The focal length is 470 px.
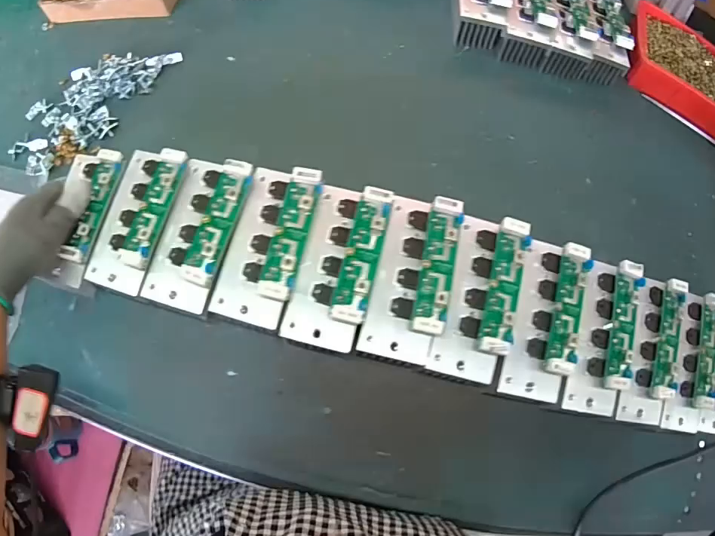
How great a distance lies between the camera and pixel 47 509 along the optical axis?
0.656 meters

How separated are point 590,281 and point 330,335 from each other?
229 mm

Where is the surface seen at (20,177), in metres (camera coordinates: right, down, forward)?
(-0.386, -0.103, 0.427)

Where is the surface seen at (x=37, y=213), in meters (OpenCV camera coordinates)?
(-0.263, -0.043, 0.318)

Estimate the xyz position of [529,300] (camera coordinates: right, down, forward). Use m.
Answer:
(0.144, 0.028, 0.368)

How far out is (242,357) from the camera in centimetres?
39.5

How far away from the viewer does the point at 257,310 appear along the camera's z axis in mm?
356

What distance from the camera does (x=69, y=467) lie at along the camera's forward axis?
698mm

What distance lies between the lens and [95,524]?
67.7 centimetres

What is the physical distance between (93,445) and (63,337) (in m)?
0.468

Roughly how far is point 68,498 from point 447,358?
31.19 inches

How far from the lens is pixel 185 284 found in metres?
0.356

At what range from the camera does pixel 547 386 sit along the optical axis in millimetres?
351

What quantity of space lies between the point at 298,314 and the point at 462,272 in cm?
13.3

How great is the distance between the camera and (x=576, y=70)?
480 millimetres

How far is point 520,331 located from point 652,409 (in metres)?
0.159

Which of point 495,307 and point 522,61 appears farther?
point 522,61

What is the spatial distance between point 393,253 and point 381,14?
327 mm

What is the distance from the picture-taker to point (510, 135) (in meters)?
0.466

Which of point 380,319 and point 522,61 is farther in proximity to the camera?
point 522,61
